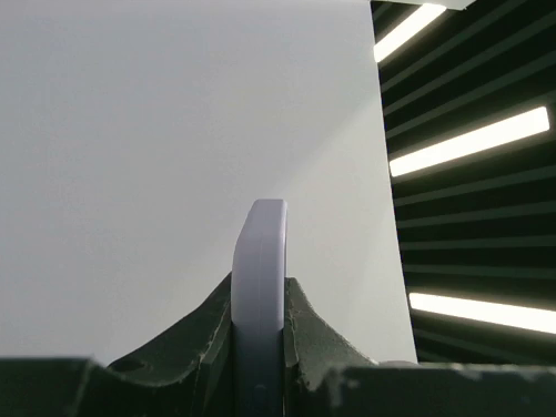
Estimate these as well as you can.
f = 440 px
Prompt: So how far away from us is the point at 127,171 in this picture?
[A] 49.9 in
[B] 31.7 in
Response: B

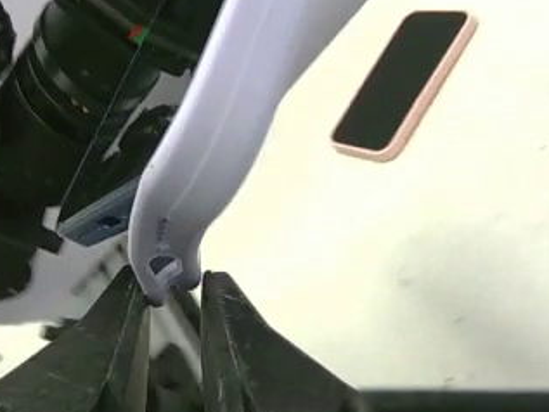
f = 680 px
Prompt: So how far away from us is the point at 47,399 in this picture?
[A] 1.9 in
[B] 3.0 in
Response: B

